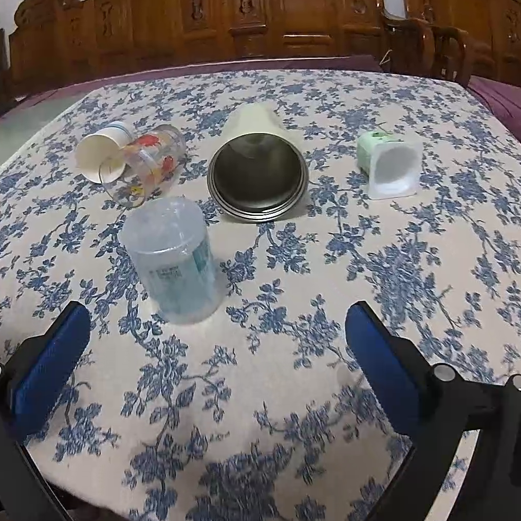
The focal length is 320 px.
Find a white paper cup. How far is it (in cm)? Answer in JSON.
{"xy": [100, 145], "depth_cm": 37.7}
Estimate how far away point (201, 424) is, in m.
0.17
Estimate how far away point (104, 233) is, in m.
0.33
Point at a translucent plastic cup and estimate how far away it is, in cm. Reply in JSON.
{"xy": [163, 236], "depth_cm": 19.2}
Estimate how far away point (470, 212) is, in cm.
26.4
